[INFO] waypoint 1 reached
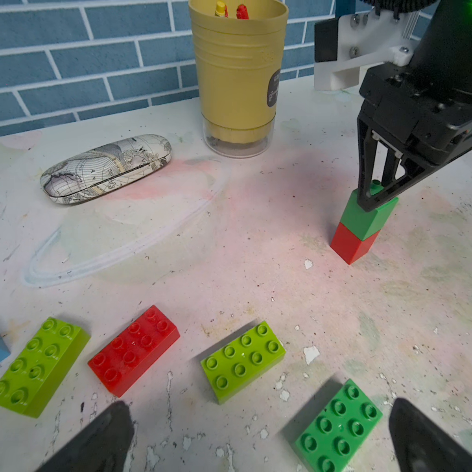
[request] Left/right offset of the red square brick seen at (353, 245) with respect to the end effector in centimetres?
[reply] right: 10.0
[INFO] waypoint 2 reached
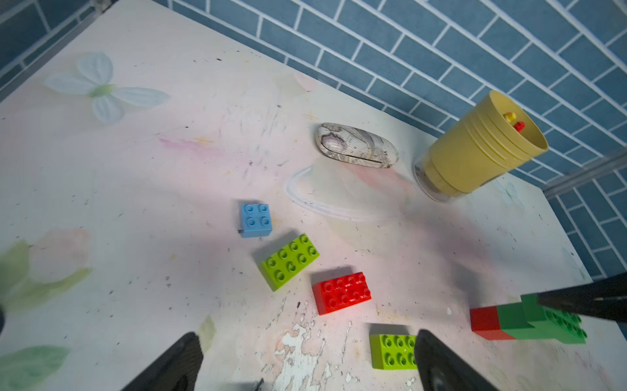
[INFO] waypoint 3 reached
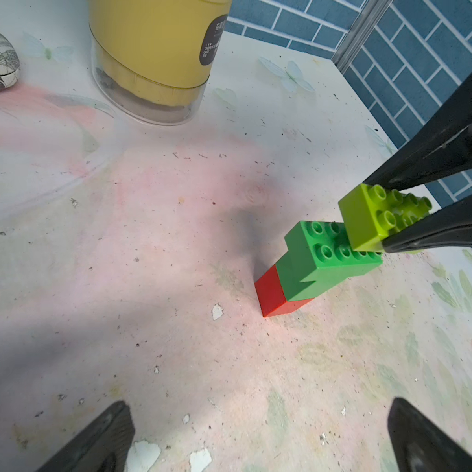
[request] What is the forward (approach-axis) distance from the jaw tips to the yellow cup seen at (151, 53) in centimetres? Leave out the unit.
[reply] 19.8
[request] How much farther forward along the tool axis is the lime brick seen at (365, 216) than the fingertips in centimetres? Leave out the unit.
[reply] 7.3
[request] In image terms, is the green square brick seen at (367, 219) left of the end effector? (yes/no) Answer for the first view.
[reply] no
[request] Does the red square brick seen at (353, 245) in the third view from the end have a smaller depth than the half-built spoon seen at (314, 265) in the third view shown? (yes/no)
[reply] no
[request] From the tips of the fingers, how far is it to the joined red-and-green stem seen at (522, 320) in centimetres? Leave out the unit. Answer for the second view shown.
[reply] 32.8
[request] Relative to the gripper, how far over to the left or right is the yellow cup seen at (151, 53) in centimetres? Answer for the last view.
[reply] left: 8.7
